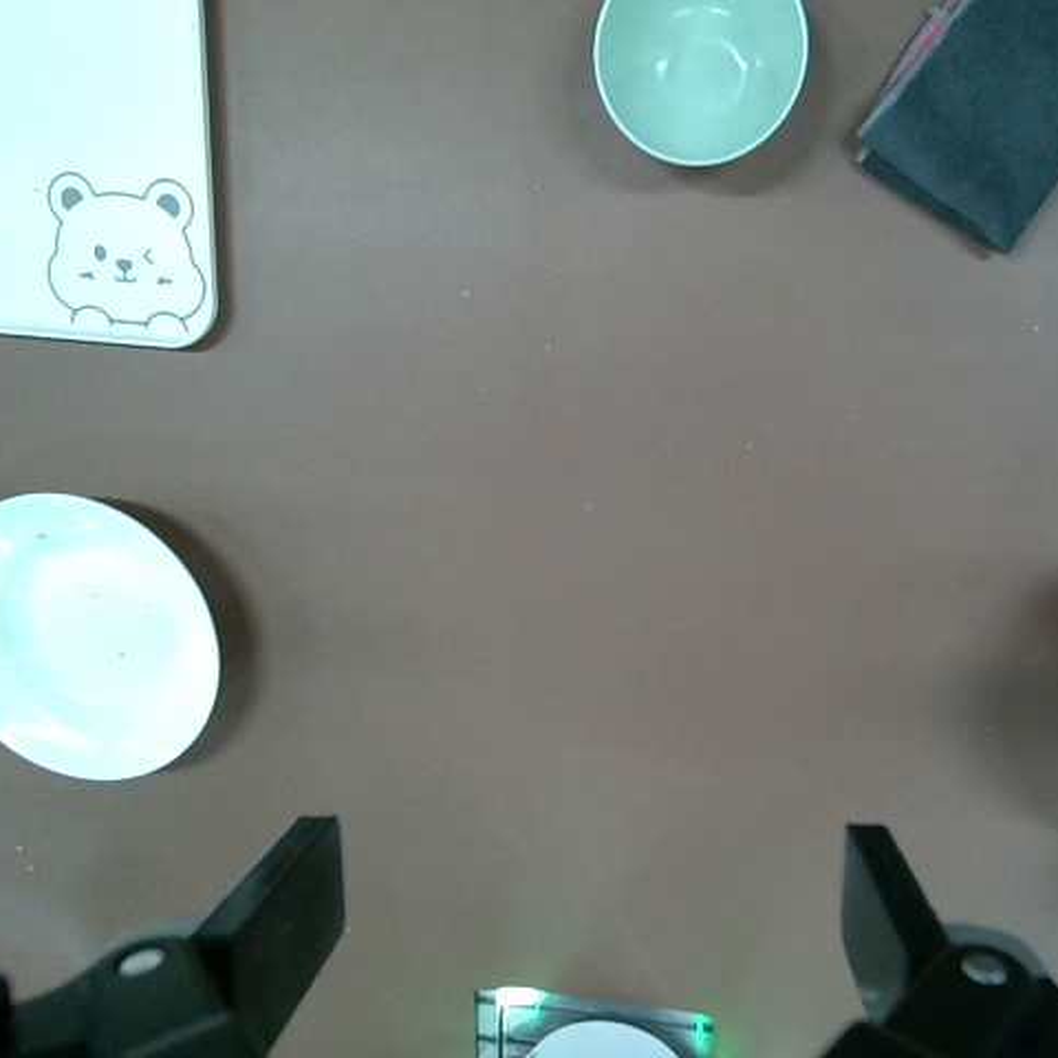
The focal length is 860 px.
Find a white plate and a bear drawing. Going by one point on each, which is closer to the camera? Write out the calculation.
White plate: at (80, 627), depth ≈ 65.1 cm
Bear drawing: at (124, 258), depth ≈ 58.7 cm
Comparison: 58.7 < 65.1
Closer to the camera: bear drawing
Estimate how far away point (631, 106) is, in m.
0.514
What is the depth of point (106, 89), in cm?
56.2
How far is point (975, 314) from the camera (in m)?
0.544
